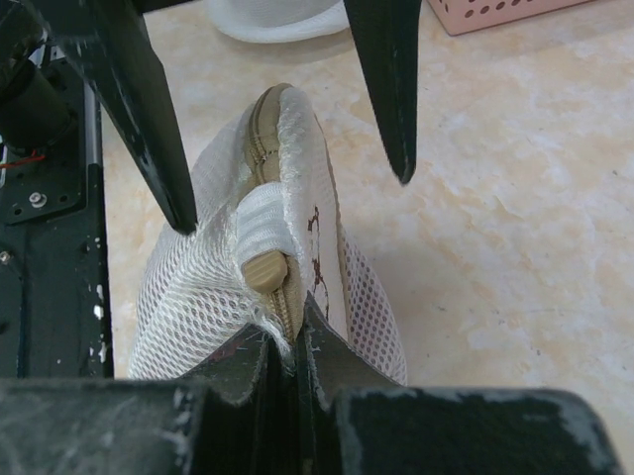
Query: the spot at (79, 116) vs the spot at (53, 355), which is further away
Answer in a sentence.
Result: I think the spot at (79, 116).
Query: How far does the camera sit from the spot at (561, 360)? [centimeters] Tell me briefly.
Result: About 27.3 cm.
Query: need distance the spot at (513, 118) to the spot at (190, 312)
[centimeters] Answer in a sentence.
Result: They're about 33.4 cm apart.
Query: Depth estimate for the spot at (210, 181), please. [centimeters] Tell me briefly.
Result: Close to 14.2 cm.
